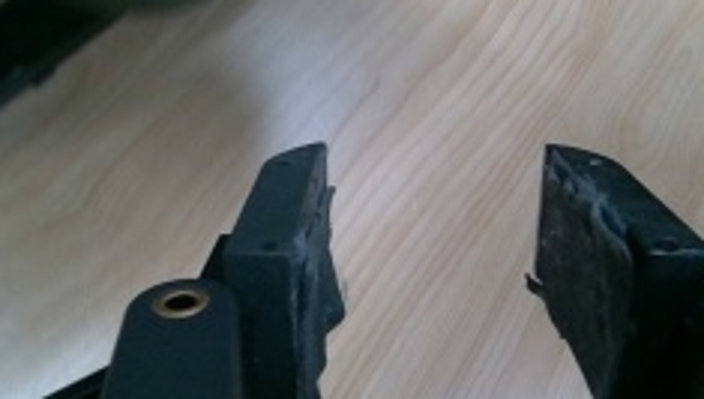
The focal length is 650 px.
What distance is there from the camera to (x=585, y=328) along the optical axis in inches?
3.53

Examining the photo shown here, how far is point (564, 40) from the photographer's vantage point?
0.37 m

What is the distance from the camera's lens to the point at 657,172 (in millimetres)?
348

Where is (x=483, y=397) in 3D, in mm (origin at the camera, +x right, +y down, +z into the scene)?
(53, 79, 259)

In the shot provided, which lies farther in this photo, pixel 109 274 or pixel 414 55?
pixel 414 55

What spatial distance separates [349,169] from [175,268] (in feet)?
0.28

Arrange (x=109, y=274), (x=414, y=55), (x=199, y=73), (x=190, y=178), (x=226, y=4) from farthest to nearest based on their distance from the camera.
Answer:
(x=414, y=55) → (x=226, y=4) → (x=199, y=73) → (x=190, y=178) → (x=109, y=274)

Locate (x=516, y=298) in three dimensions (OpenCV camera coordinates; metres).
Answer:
(0.072, 0.043, 0.284)

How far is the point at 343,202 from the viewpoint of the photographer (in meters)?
0.28

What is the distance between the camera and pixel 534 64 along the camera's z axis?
1.156 ft

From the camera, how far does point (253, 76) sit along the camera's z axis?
0.950 ft

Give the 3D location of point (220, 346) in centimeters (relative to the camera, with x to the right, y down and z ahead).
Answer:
(-1.3, 1.5, 6.5)

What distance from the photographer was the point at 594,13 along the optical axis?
1.278 feet

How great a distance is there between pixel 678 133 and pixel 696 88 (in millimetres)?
45

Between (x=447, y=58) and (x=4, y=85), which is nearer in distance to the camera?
(x=4, y=85)

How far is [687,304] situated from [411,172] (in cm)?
22.2

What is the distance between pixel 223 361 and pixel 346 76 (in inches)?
10.01

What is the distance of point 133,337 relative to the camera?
0.218ft

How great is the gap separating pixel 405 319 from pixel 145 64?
151 mm

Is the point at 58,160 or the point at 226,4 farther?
the point at 226,4

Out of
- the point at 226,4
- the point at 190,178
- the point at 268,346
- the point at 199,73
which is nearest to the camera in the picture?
the point at 268,346

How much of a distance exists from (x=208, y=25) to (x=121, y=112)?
0.06m

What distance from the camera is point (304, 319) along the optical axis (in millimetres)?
82
